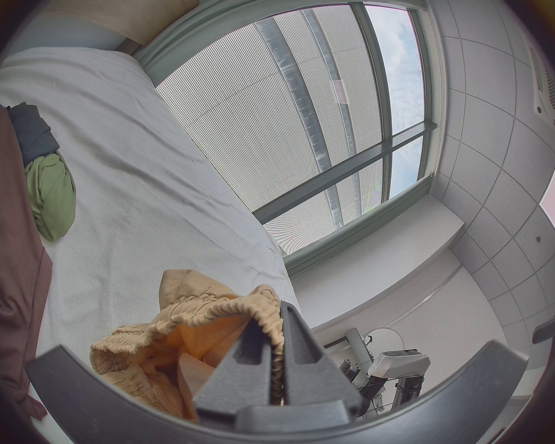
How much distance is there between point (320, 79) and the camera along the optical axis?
3.025 feet

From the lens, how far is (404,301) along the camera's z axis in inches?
74.03

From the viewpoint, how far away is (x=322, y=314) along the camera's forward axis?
1.747m

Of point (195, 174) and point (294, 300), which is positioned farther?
point (294, 300)

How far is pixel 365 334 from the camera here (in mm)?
1875

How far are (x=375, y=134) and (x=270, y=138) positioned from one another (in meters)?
1.158

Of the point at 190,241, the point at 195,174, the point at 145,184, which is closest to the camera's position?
the point at 145,184

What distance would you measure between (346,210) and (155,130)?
6.353 ft

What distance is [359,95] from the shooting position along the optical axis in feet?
3.483

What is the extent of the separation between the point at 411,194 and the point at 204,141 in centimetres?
264.4

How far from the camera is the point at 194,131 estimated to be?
91.8cm

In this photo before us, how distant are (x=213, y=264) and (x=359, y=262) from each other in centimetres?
202.1

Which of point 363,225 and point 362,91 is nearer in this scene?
point 362,91

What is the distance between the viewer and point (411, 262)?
5.393 feet

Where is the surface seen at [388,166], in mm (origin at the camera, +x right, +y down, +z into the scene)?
(1344, -663, 1596)

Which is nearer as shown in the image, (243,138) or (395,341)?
(243,138)

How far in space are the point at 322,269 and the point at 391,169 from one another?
160.9 centimetres

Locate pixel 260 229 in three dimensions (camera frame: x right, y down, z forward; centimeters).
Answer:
(-15.1, 6.2, 136.0)

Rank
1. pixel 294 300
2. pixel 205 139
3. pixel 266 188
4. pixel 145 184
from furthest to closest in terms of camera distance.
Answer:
pixel 266 188, pixel 294 300, pixel 205 139, pixel 145 184

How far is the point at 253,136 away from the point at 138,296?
1.188 meters

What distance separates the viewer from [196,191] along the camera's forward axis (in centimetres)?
60.4

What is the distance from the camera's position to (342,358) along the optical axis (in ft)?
5.711

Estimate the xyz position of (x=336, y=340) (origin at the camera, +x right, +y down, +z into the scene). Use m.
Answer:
(0.887, 1.764, 1.910)
